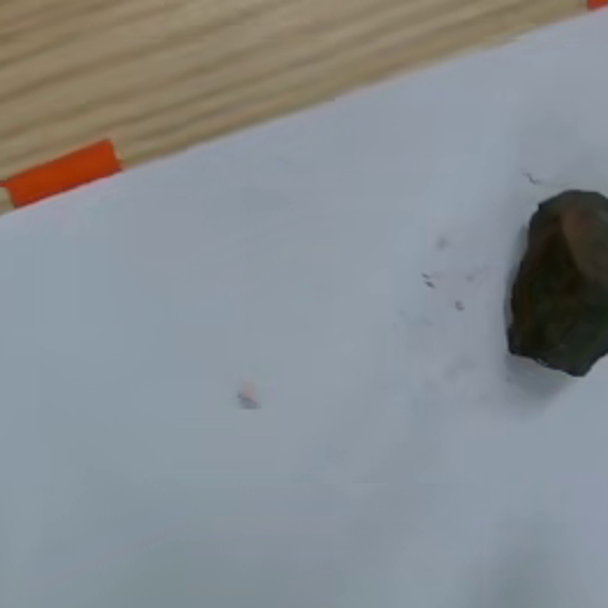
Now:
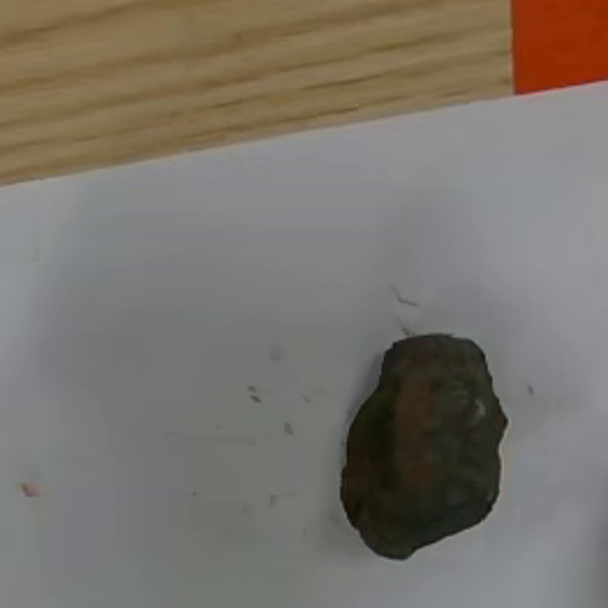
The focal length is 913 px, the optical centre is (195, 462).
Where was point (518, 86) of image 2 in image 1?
[590, 5]
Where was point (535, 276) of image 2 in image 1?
out of view
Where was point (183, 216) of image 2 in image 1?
[356, 143]
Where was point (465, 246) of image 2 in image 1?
[573, 130]
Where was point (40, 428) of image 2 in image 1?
[254, 344]
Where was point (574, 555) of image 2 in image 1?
out of view
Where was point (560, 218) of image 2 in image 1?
out of view
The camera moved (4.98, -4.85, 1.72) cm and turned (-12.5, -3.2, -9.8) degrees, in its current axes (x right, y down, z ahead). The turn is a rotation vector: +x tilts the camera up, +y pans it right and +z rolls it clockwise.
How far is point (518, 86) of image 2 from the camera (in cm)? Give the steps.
Same point in image 1: (590, 5)
Lens distortion: too large to triangulate
Depth by eye: about 11.2 cm
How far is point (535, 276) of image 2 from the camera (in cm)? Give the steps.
Same point in image 1: out of view, so can't triangulate
Depth by eye: about 12.1 cm
